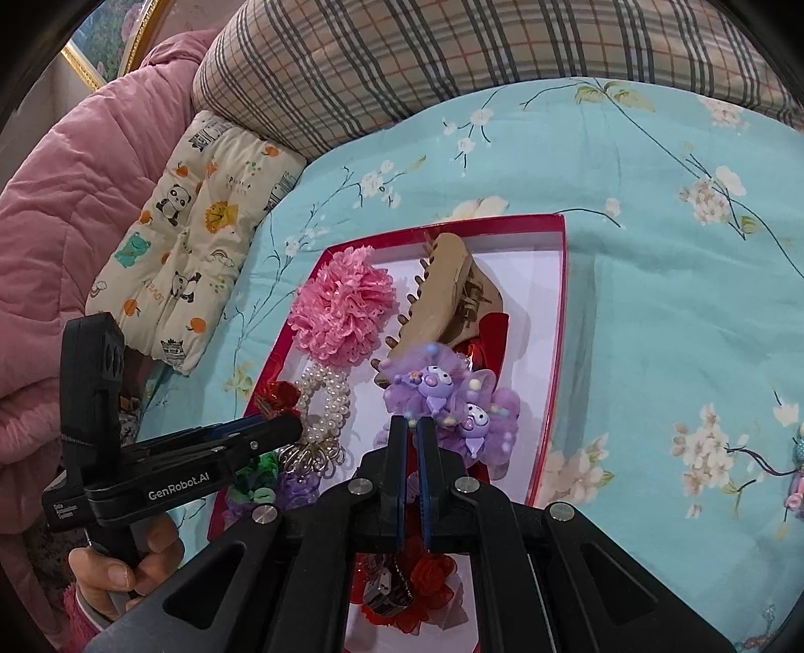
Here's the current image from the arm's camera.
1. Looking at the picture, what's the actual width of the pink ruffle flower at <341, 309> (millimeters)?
roughly 83 mm
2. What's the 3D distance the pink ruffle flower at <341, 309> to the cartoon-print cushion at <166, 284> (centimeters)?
Approximately 37.7 cm.
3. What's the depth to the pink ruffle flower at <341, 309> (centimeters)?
Around 20.6 cm.
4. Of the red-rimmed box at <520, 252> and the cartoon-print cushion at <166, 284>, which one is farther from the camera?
My answer is the cartoon-print cushion.
